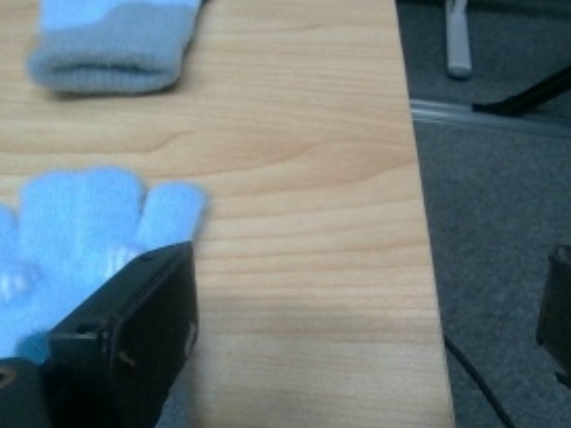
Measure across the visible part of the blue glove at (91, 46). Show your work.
Actual span ≈ 5.8 cm
Edges: (36, 46), (187, 46)
Span in pixels = 187 - 36 = 151 px
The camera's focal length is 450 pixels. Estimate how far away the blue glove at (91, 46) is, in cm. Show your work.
Depth = focal length × actual span / span in pixels = 450 × 5.8 / 151 = 17.3 cm
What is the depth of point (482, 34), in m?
1.516
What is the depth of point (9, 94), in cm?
18.5
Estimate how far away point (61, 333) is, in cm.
6.3
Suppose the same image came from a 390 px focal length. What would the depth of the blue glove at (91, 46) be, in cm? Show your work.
Depth = focal length × actual span / span in pixels = 390 × 5.8 / 151 = 15.0 cm
